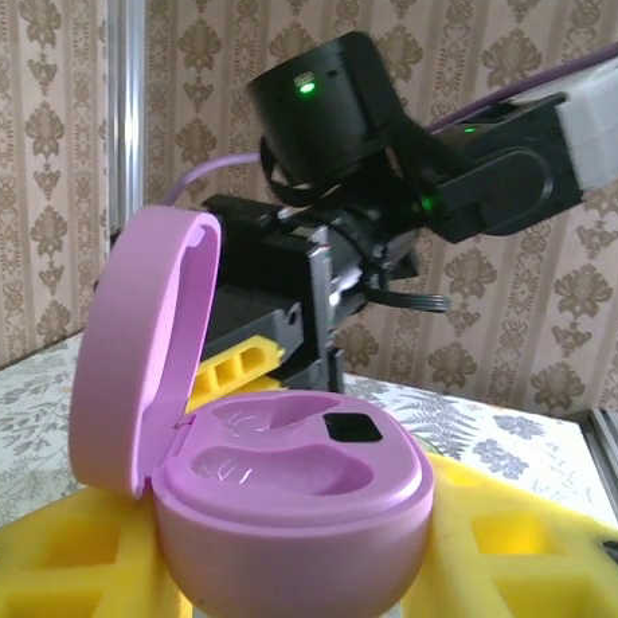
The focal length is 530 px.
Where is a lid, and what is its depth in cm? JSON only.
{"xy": [143, 336], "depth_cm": 5.5}
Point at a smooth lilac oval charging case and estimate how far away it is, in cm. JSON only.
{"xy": [296, 496], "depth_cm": 6.0}
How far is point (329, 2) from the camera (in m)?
0.684
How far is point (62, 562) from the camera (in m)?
0.064
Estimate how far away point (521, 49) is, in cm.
62.9
